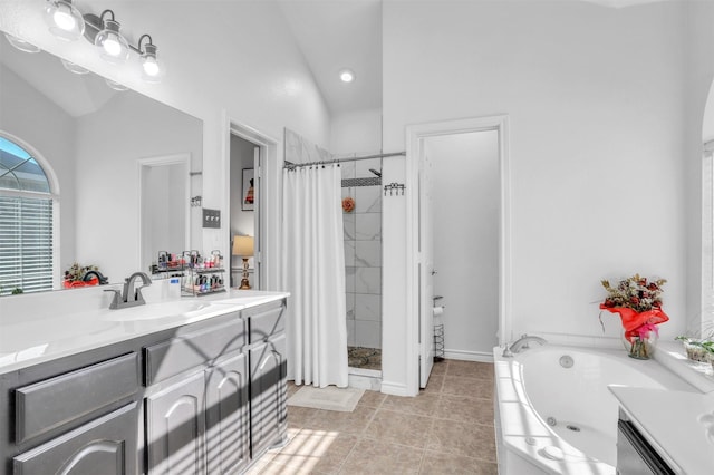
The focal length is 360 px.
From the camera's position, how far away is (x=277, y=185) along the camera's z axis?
3.15m

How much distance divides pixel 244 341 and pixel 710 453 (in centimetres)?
173

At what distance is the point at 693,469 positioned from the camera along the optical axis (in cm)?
68

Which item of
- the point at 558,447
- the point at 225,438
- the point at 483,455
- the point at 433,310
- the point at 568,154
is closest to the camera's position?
the point at 558,447

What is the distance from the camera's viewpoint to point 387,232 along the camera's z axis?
9.77ft

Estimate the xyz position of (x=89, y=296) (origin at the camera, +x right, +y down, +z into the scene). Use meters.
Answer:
(-1.24, 0.27, 1.67)

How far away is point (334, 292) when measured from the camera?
308cm

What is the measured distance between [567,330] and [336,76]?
3.23m

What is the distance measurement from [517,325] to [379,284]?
165cm

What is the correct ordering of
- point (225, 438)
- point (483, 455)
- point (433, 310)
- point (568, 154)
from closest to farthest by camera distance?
point (225, 438) → point (483, 455) → point (568, 154) → point (433, 310)

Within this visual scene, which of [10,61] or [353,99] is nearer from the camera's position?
[10,61]

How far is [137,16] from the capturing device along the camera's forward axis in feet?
6.20

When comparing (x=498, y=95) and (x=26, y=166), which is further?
(x=498, y=95)

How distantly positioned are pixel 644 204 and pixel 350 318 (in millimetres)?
2872

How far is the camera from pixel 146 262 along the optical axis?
1.94 metres

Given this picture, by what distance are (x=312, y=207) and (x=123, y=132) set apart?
60.0 inches

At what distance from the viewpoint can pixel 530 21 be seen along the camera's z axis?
8.73 ft

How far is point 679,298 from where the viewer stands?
237 centimetres

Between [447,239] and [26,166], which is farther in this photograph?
[447,239]

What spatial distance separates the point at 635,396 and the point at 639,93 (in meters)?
2.35

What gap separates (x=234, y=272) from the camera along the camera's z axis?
3684 mm

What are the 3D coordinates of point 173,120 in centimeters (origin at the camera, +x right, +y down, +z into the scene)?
(-107, -68, 211)

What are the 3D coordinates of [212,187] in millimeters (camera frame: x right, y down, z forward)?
(-962, -331, 2396)
